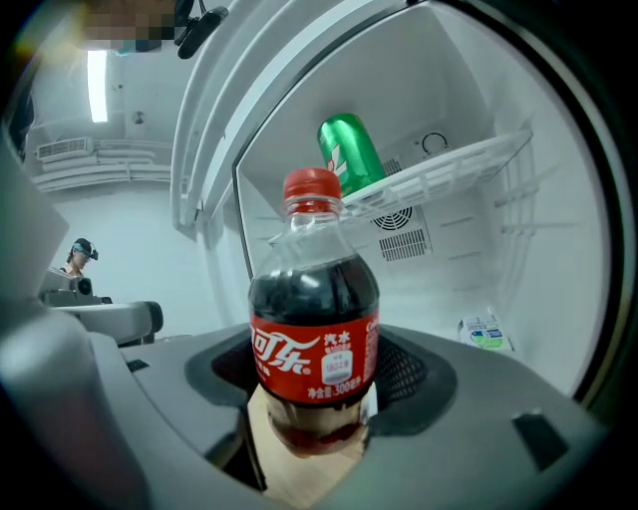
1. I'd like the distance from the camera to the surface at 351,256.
63mm
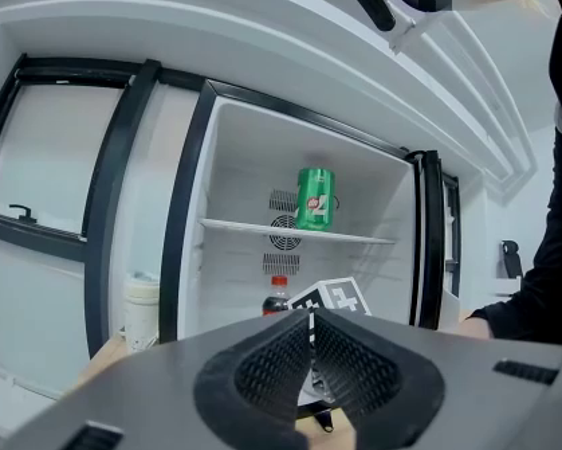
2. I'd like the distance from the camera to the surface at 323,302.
237mm
